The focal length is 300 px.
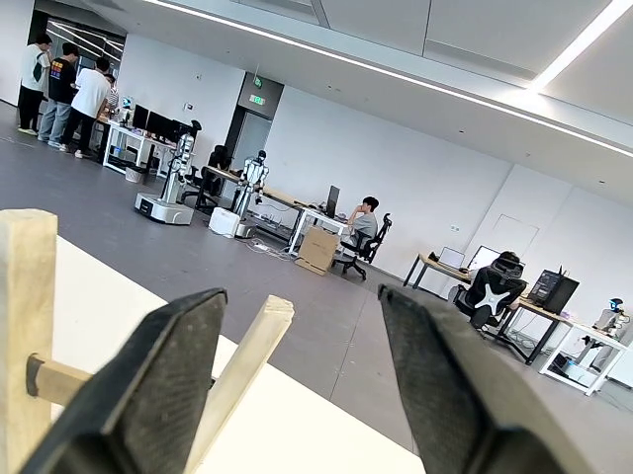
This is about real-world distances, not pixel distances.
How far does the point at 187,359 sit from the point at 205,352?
0.035 feet

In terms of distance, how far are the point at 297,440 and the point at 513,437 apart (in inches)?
13.33

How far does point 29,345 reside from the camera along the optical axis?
0.153m

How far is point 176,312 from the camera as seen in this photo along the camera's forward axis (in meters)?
0.071

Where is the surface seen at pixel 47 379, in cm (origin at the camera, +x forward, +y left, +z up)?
(15.0, 13.2, -5.8)

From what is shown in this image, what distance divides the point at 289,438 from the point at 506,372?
1.095 feet

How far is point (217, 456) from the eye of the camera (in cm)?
29.4

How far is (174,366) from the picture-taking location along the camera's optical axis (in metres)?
0.066

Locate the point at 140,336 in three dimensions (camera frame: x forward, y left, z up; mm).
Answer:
(65, 37, -16)

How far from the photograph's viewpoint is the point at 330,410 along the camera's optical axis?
397mm

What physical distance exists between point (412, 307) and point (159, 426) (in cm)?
6.1

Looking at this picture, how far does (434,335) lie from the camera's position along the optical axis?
0.066 metres

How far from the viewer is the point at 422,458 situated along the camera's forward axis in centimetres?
7.2

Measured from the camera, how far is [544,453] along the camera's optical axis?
0.047 meters

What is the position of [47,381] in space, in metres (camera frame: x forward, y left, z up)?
(0.150, 0.132, -0.059)

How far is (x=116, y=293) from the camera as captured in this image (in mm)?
461
